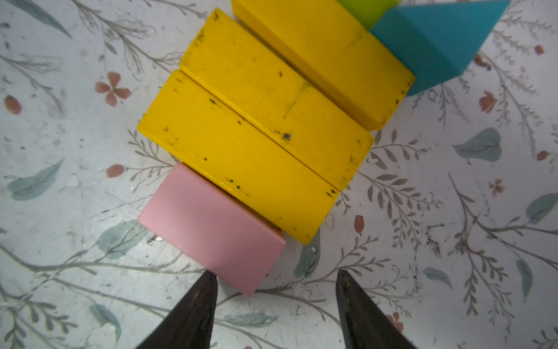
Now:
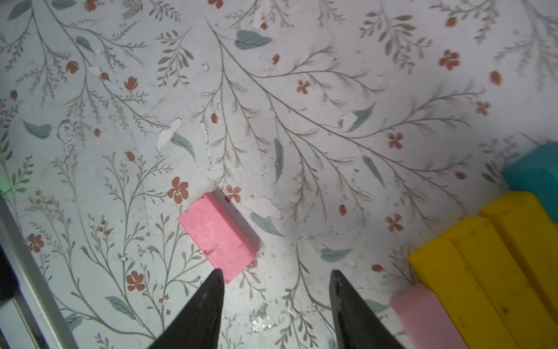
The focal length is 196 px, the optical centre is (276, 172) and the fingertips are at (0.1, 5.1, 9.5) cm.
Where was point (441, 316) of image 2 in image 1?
[201, 190]
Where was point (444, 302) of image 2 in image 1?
[200, 166]
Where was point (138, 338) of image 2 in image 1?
out of view
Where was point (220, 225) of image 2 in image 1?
out of view
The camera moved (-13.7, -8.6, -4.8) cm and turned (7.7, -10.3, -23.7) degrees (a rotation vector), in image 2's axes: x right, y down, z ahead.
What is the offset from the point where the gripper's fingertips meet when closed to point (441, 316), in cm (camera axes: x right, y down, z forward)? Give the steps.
Same point in image 1: (201, 190)
Lens distortion: small
Corrected for the turn = (201, 190) rotated by (-7.7, 10.3, 23.7) degrees = (232, 191)
Shift in x = 232 - 441 = -209 px
Pixels from centre = 232 - 276 = -44 px
Depth = (focal length * move right - pixels from centre * move ahead) / shift = (196 * (-13.7) - (-44) * (-4.8)) / (-209) = (-2685.2 - 211.2) / (-209) = -2896.4 / (-209) = 13.9 cm
Right of the camera ~ 11.7 cm
Down from the camera ~ 9.6 cm
From the fingertips = (right, down, depth) - fingertips = (11.7, 9.6, 13.9) - (0.1, 5.1, 9.5) = (11.6, 4.5, 4.4) cm
Between the fingers? no
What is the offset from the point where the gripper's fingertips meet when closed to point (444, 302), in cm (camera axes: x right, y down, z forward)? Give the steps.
Same point in image 1: (200, 166)
Lens distortion: small
Corrected for the turn = (200, 166) rotated by (-7.7, 10.3, 23.7) degrees = (241, 170)
Shift in x = 241 - 444 = -203 px
Pixels from centre = 241 - 276 = -35 px
Depth = (focal length * move right - pixels from centre * move ahead) / shift = (196 * (-13.7) - (-35) * (-4.8)) / (-203) = (-2685.2 - 168) / (-203) = -2853.2 / (-203) = 14.1 cm
Right of the camera ~ 12.1 cm
Down from the camera ~ 8.8 cm
From the fingertips = (right, down, depth) - fingertips = (12.1, 8.8, 14.1) - (0.1, 5.1, 9.5) = (12.0, 3.7, 4.6) cm
Between the fingers? no
